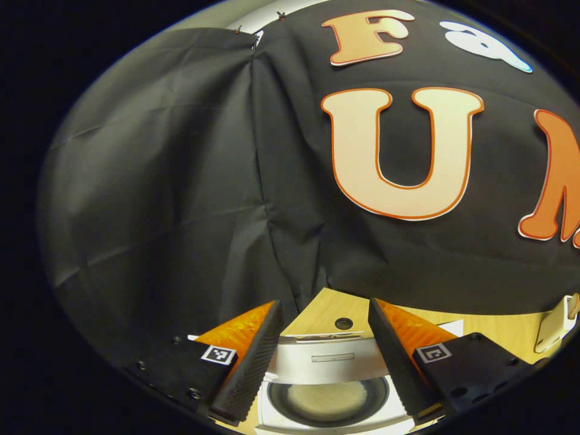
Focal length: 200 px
Give me the range from the camera to the spot at pixel <325, 256>.
Answer: 517 millimeters
What is the depth value of the spot at pixel <375, 125>?
Answer: 277 millimeters
Determine whether the spot at pixel <214, 235> is positioned farther from the camera than the spot at pixel <408, 244>.
Answer: Yes
